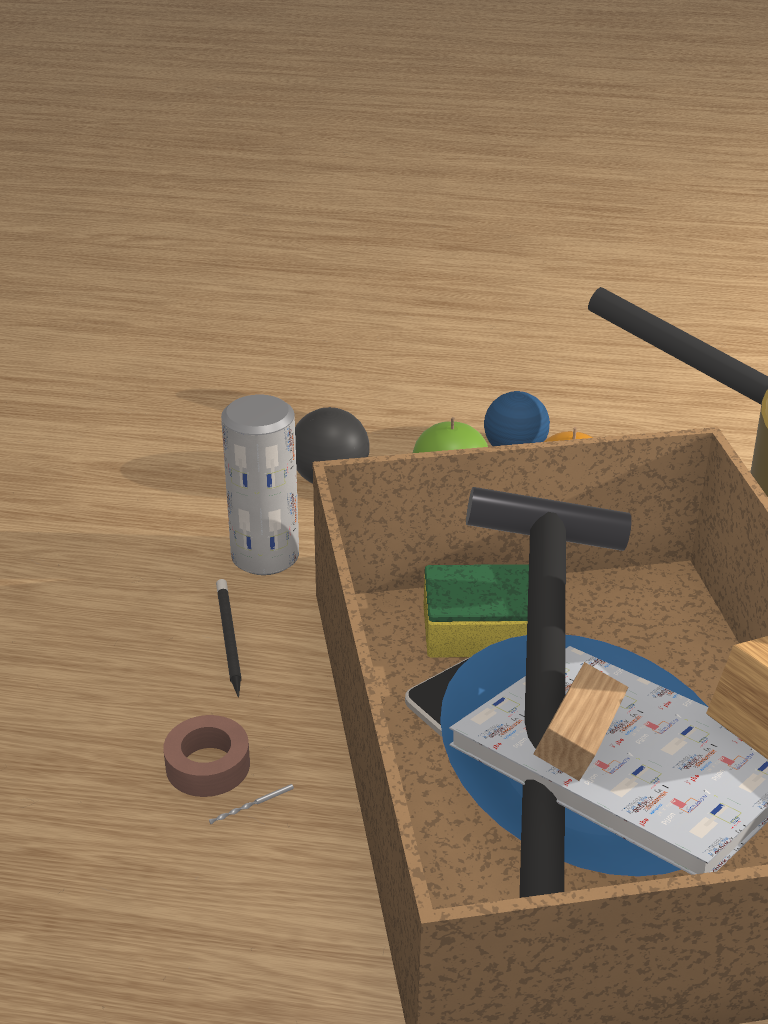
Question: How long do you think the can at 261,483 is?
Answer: 0.139 m

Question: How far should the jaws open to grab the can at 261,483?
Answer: 0.052 m

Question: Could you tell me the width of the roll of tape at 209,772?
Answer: 0.053 m

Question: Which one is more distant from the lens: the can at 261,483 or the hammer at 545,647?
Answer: the can

